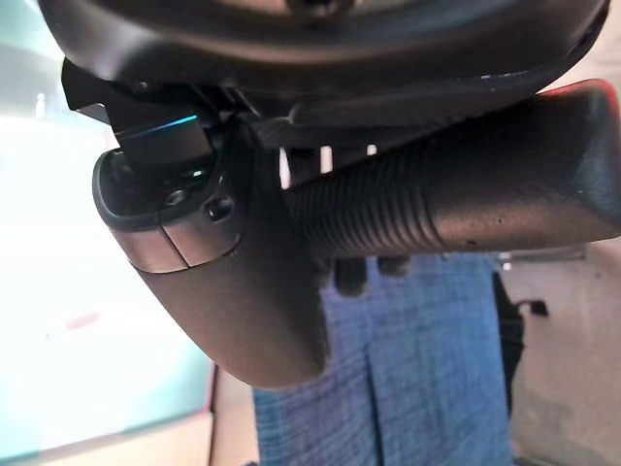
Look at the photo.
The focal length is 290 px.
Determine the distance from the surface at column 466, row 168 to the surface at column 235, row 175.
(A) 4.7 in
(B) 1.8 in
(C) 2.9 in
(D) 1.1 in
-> (B)
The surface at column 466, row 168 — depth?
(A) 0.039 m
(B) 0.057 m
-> (B)
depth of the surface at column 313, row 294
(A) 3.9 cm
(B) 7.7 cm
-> (B)
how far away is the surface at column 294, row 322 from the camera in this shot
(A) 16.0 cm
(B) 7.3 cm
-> (B)
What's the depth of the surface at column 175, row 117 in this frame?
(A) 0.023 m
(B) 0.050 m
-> (B)
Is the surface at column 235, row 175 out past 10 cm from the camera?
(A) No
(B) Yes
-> (A)
